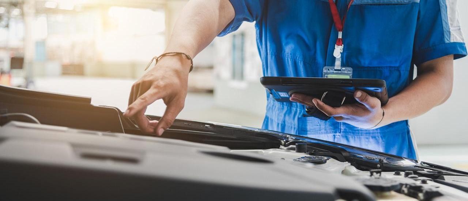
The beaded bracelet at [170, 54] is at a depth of 1162 millimeters.
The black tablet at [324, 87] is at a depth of 1194 millimeters.
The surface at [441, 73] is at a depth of 1472 millimeters.
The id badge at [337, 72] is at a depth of 1404 millimeters.
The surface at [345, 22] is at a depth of 1461 millimeters.
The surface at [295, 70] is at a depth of 1487 millimeters.
